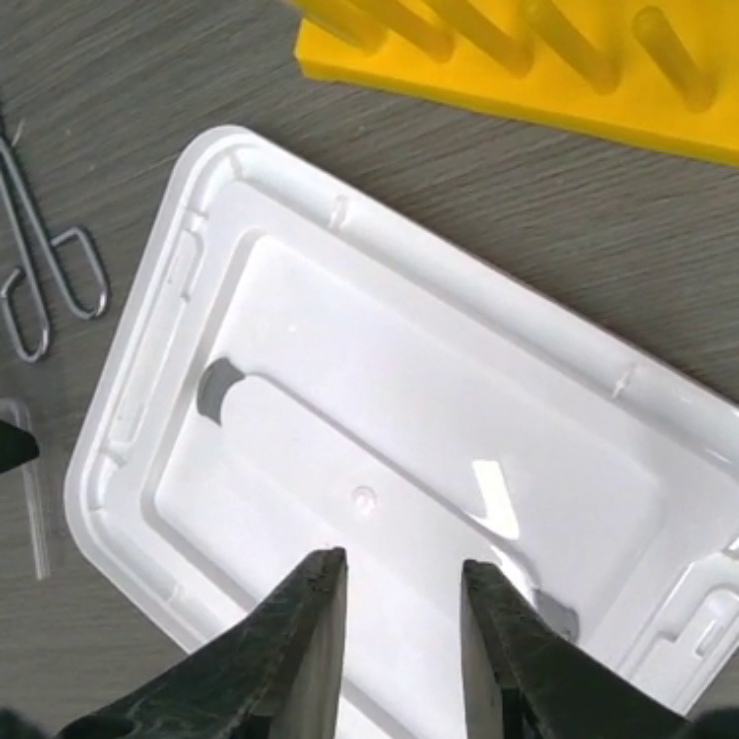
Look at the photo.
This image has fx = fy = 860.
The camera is 0.30 meters above the work surface.
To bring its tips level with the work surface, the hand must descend 0.17 meters.
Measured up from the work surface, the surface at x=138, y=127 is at 0.00 meters.
